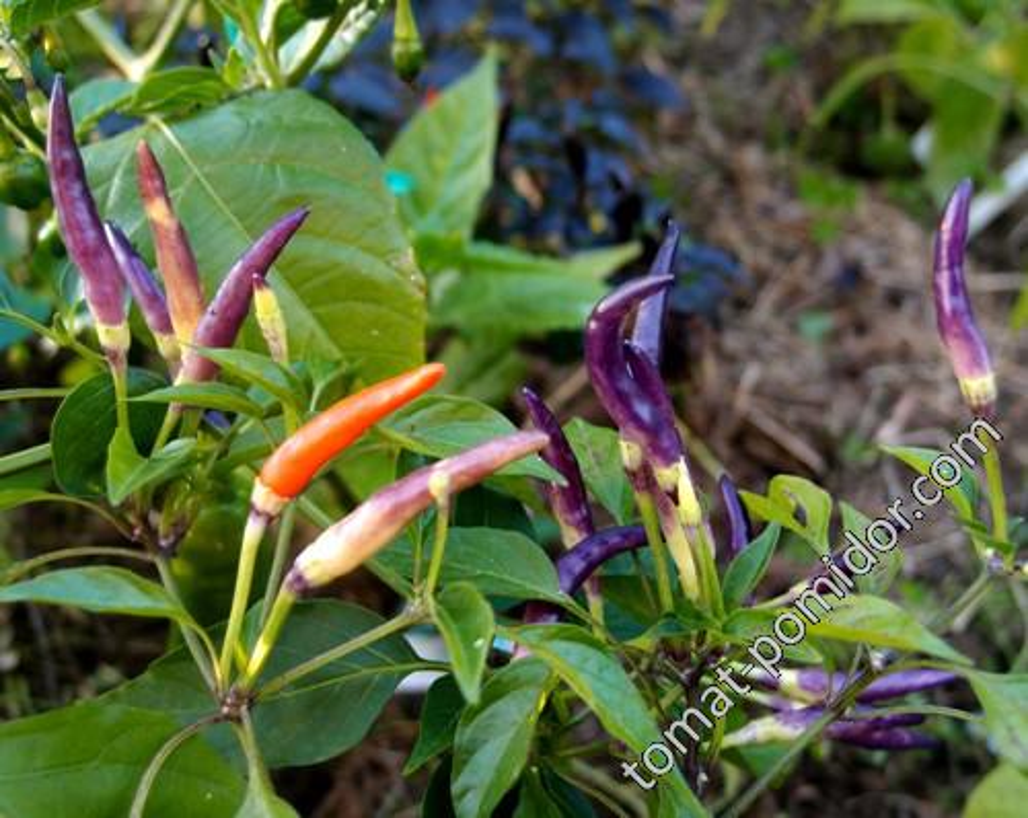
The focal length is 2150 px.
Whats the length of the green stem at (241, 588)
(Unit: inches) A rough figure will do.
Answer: 1 inch
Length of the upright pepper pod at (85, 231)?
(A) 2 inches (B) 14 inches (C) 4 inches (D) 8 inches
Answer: A
